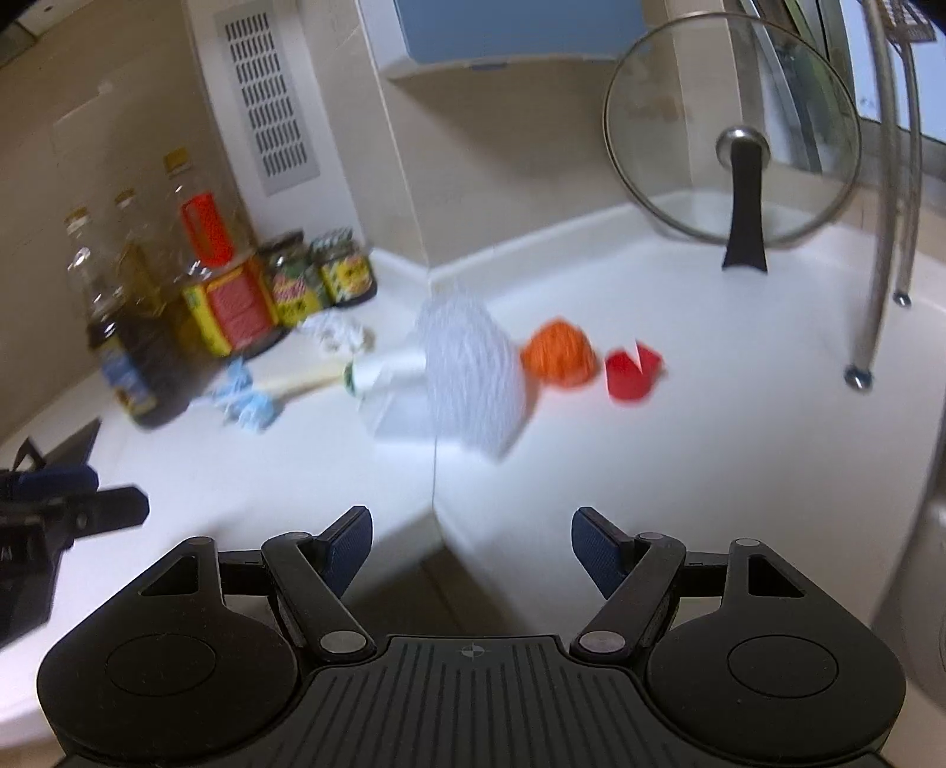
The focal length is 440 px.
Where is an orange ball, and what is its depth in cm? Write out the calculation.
Location: (559, 355)
Edge pixels: (534, 331), (587, 384)
Size in the image = √((587 - 534)² + (384 - 331)²) = 75 px
Physical size ≈ 5.7 cm
Depth = focal length × physical size / size in the image = 440 × 5.7 / 75 = 33.4 cm
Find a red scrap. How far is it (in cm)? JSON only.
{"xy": [633, 373], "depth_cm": 29.3}
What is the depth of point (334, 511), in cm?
28.0
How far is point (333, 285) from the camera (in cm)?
54.9
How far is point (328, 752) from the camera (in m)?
0.036
